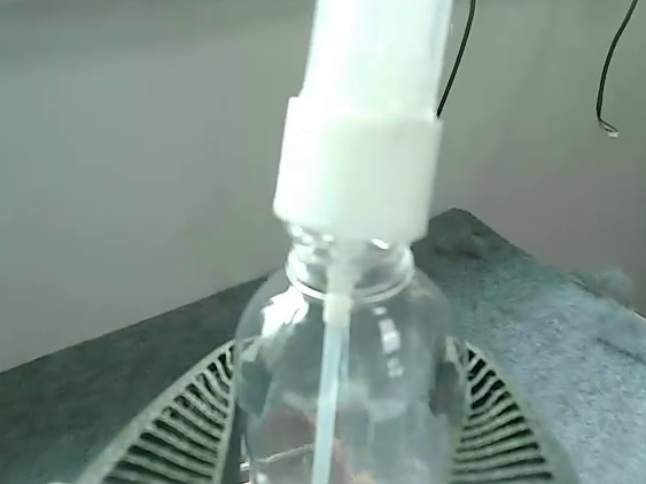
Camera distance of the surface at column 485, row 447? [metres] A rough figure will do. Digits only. 0.09
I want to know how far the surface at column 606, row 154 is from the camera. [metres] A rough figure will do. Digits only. 0.64
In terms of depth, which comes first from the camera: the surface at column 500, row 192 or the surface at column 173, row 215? surface at column 173, row 215
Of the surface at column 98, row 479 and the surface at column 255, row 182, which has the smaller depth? surface at column 98, row 479
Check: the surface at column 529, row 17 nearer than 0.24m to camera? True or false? False
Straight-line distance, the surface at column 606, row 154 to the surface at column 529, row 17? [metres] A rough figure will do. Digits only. 0.25
